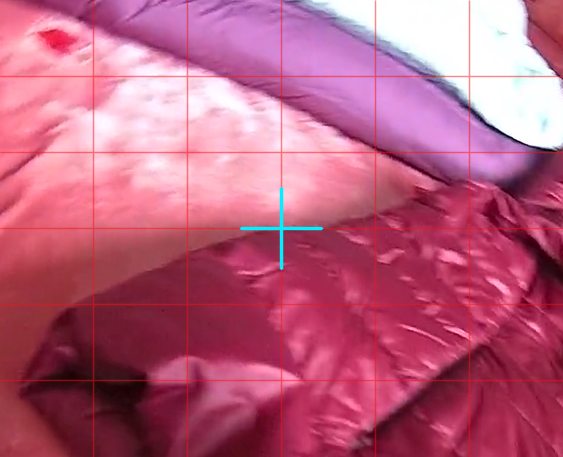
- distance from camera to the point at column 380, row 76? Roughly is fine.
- Looks like 44 centimeters.
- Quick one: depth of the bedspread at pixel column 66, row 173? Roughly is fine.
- Looks like 27 centimeters.
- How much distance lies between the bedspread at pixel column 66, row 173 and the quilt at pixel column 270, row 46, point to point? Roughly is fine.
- Looks like 19 centimeters.
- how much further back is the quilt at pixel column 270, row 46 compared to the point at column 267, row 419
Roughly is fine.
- Something like 24 centimeters.
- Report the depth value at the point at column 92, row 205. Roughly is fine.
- Looks like 27 centimeters.
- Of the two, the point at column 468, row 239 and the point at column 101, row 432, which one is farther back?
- Looks like the point at column 468, row 239.
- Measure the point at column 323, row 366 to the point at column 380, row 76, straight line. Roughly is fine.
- Around 28 centimeters, point to point.
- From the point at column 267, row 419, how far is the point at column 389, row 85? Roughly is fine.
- Close to 33 centimeters.
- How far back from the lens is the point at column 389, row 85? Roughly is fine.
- Close to 44 centimeters.
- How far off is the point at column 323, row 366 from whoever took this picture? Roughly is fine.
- The depth is 22 centimeters.
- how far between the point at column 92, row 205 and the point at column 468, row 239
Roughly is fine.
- About 22 centimeters.
